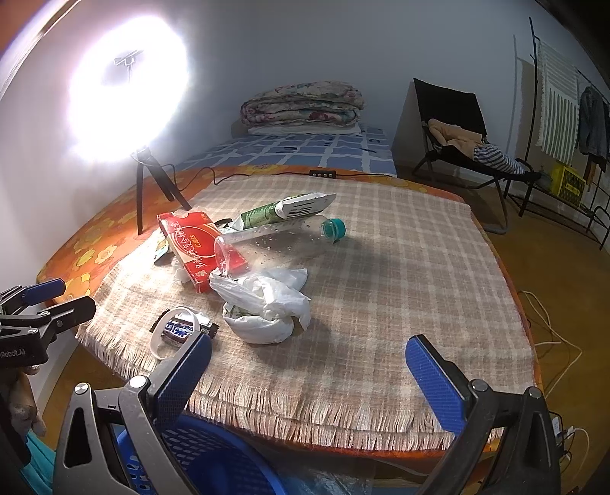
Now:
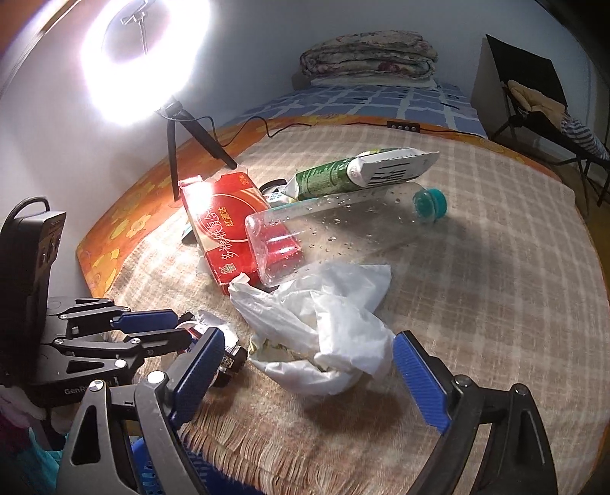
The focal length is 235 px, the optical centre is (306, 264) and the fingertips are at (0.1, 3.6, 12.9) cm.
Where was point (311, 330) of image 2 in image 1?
[260, 297]
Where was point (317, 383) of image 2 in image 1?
[266, 327]
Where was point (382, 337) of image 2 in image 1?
[301, 297]
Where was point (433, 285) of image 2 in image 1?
[336, 277]
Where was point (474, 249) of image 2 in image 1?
[367, 255]
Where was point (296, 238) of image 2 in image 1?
[244, 255]
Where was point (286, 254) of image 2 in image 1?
[239, 264]
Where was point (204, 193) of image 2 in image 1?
[178, 224]
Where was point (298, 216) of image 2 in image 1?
[246, 240]
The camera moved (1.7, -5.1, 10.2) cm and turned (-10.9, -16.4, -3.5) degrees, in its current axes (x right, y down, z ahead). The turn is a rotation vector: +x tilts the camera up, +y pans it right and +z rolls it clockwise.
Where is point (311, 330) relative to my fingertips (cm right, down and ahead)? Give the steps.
Match in image 1: (260, 297)
Lens distortion: small
Corrected for the turn = (260, 297) rotated by (10.9, 16.4, 3.5) degrees = (328, 251)
Disparity in y = 251 - 330 = -79 px
Pixels from centre = 251 - 264 = -13 px
Depth = (focal length × move down - pixels from centre × move ahead) / disparity = (235 × (-5.1) - (-13) × 10.2) / (-79) = (-1198.5 - (-132.6)) / (-79) = -1065.9 / (-79) = 13.5 cm
Right of the camera = (x - centre x) × depth / focal length = (311 - 306) × 13.5 / 235 = 0.3 cm
Down from the camera = (y - centre y) × depth / focal length = (330 - 264) × 13.5 / 235 = 3.8 cm
From the fingertips = (right, down, depth) - fingertips = (0.3, 3.8, 13.5) - (0.1, 3.6, 12.9) = (0.2, 0.2, 0.6) cm
Is that point where the fingertips would close? yes
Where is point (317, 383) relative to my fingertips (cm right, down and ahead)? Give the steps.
Match in image 1: (266, 327)
Lens distortion: too large to triangulate
Depth by eye ≈ 12.1 cm
Right of the camera ≈ 0.6 cm
Down from the camera ≈ 6.7 cm
From the fingertips = (right, down, depth) - fingertips = (0.6, 6.7, 12.1) - (0.1, 3.6, 12.9) = (0.5, 3.1, -0.8) cm
Is that point where the fingertips would close? no
